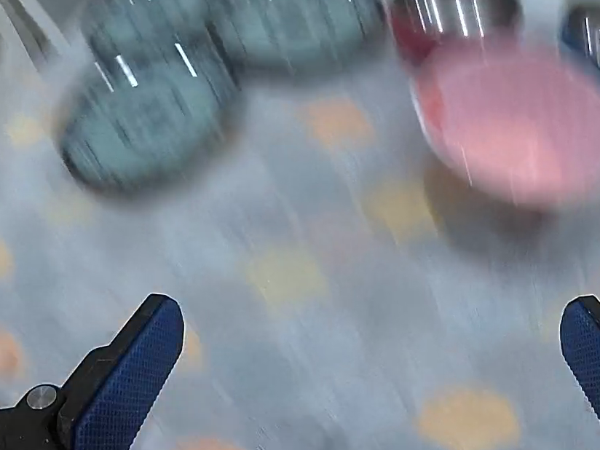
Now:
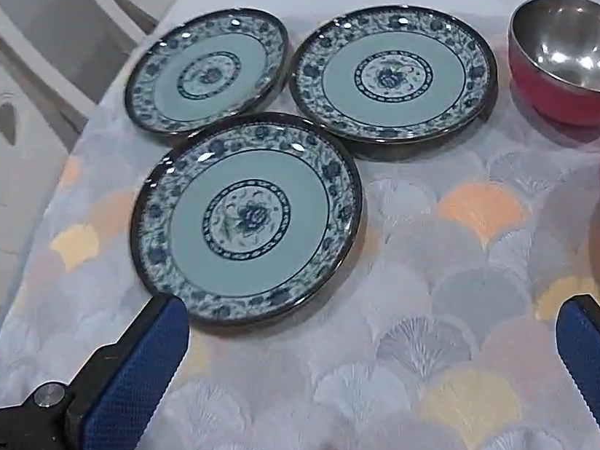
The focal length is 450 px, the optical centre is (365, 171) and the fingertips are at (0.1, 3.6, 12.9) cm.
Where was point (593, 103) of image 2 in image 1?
[453, 47]
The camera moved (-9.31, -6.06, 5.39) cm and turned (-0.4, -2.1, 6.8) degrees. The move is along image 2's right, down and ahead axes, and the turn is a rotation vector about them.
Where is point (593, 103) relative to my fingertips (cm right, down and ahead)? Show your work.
Match in image 1: (453, 47)
Lens distortion: too large to triangulate
Estimated depth: about 28.0 cm
Right of the camera: about 15.8 cm
Down from the camera: about -4.7 cm
From the fingertips = (right, down, depth) - fingertips = (15.8, -4.7, 28.0) - (0.1, 3.6, 12.9) = (15.7, -8.3, 15.1) cm
Between the fingers? no
